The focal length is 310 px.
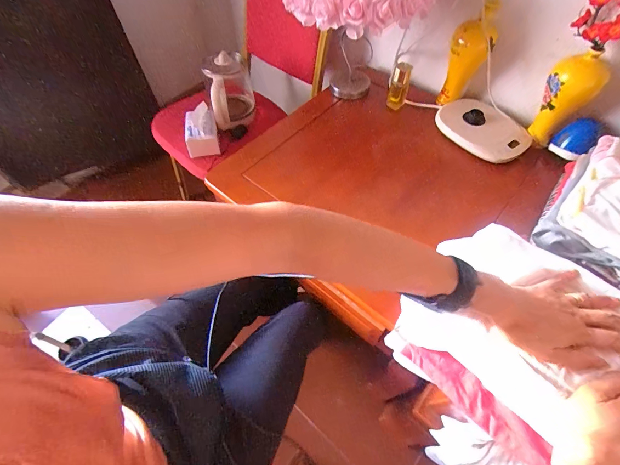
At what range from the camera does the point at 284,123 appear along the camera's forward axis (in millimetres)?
835

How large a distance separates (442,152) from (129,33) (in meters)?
0.874

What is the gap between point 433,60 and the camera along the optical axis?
0.949 metres

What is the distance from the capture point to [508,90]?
31.93 inches

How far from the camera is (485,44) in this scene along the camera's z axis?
75.1 centimetres

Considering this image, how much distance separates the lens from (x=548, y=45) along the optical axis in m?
0.713

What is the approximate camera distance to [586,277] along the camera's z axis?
0.416 m

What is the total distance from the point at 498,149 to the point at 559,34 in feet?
0.851

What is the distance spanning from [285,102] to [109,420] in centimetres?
135.1

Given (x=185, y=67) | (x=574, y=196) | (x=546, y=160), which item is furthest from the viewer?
(x=185, y=67)

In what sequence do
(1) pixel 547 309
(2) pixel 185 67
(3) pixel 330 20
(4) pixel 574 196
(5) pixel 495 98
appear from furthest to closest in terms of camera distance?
(2) pixel 185 67, (5) pixel 495 98, (3) pixel 330 20, (4) pixel 574 196, (1) pixel 547 309

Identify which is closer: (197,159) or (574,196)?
(574,196)

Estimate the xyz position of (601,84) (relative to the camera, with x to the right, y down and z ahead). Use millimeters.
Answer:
(611, -310, 660)

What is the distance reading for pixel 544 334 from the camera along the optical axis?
331mm

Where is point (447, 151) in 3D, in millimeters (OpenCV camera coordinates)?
(340, -201, 781)

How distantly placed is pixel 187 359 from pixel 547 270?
51.9 cm

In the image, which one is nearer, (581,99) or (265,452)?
(265,452)

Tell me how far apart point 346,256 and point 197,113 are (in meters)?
0.770

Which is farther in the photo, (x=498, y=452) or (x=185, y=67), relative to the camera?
(x=185, y=67)

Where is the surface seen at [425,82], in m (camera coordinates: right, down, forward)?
(0.372, -0.485, 1.017)

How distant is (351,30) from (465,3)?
37.7 cm

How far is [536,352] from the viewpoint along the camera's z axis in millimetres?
338

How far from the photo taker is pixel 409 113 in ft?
2.792
